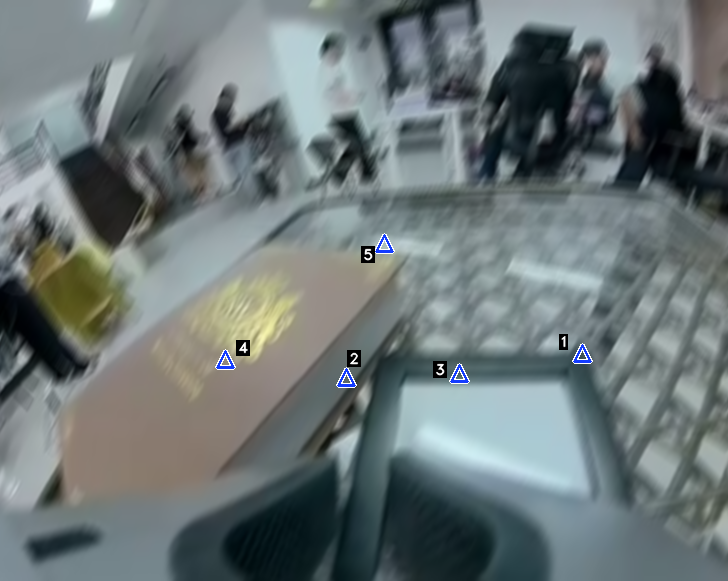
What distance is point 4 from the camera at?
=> 4.9 inches
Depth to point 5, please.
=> 12.7 inches
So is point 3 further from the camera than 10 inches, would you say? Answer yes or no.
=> no
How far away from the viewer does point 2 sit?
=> 5.6 inches
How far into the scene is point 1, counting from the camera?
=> 5.4 inches
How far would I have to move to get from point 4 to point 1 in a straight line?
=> 8.0 inches
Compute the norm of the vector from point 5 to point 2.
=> 8.3 inches
